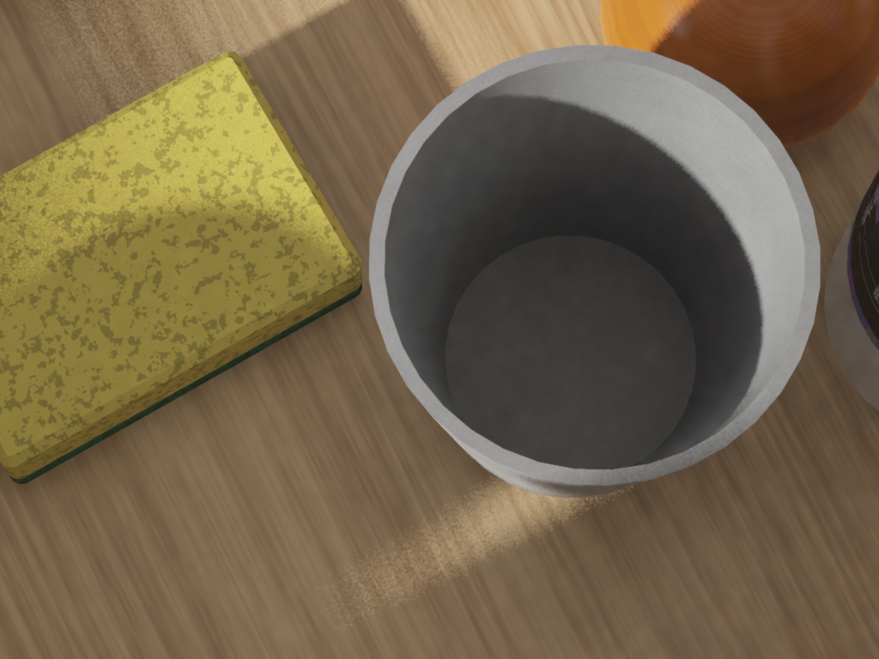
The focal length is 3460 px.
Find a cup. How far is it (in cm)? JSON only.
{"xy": [593, 268], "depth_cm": 75.9}
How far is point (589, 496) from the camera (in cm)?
75.0
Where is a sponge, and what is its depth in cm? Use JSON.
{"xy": [154, 262], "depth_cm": 73.7}
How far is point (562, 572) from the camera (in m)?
0.750
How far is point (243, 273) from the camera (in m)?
0.737
